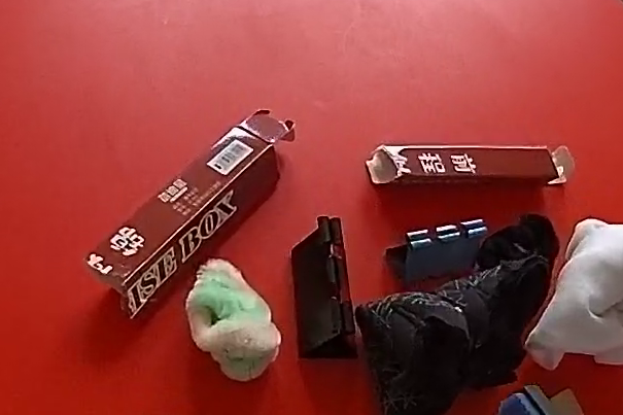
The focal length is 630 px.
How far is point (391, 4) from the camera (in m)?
0.311
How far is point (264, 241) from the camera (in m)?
0.221
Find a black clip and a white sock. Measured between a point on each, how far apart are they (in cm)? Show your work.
Black clip: at (322, 290), depth ≈ 19.3 cm
White sock: at (603, 294), depth ≈ 17.6 cm
Gap across the image ≈ 9.0 cm
Depth gap = 19.3 - 17.6 = 1.7 cm
Total distance = √(gap across the image² + depth gap²) = √(9.0² + 1.7²) = 9.2 cm
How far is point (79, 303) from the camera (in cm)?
20.0
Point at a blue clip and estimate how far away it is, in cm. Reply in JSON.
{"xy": [439, 247], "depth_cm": 20.9}
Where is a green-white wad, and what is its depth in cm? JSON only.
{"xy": [233, 316], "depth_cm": 18.4}
